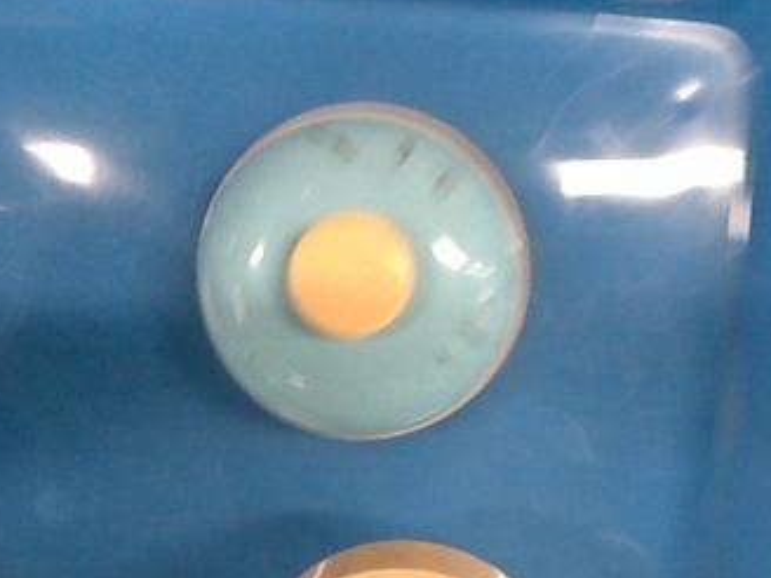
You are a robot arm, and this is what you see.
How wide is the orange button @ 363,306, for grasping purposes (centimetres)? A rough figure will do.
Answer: 2 centimetres
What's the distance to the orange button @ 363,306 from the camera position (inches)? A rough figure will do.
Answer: 6 inches
